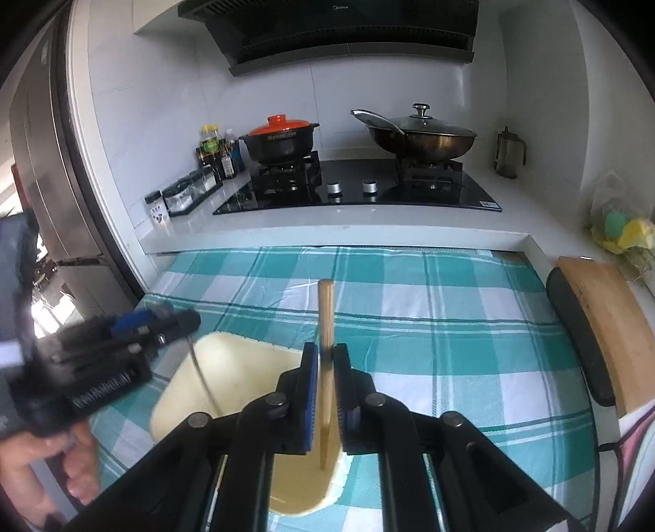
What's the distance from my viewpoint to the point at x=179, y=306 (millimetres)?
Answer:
450 millimetres.
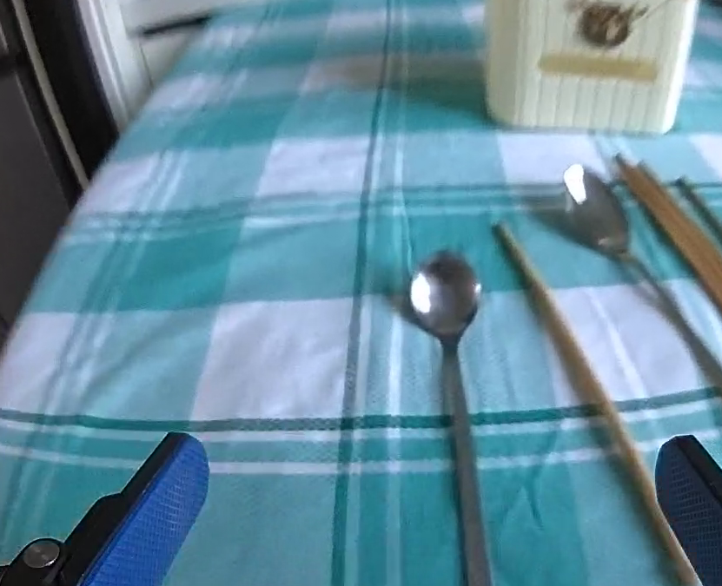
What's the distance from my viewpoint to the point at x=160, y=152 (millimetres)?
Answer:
437 millimetres.
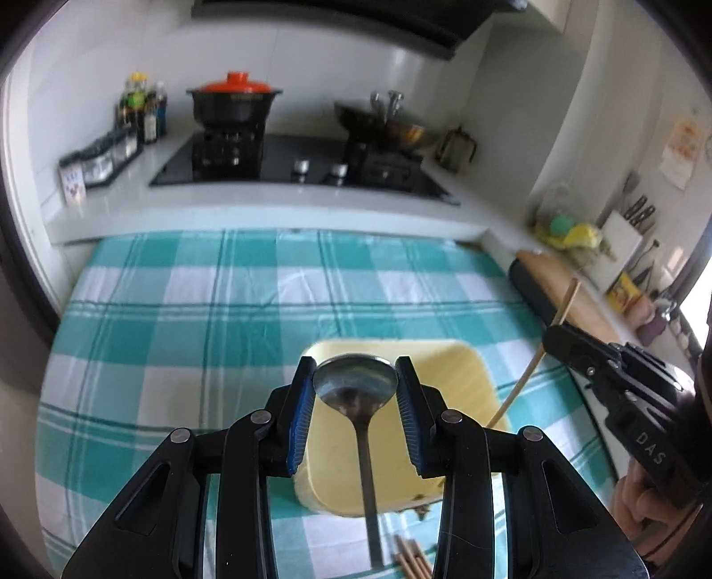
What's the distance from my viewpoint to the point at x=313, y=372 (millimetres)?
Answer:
104 millimetres.
